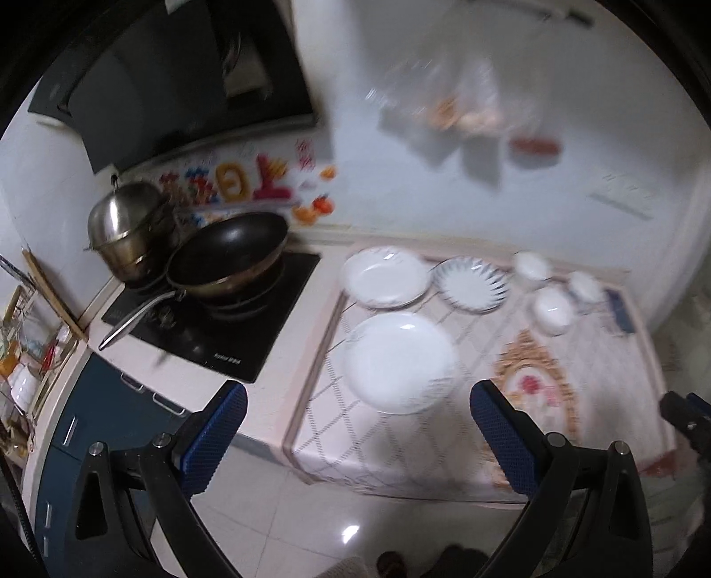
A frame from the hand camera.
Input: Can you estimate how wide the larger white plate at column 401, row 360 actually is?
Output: 20.4 cm
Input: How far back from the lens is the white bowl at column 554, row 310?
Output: 51.2 cm
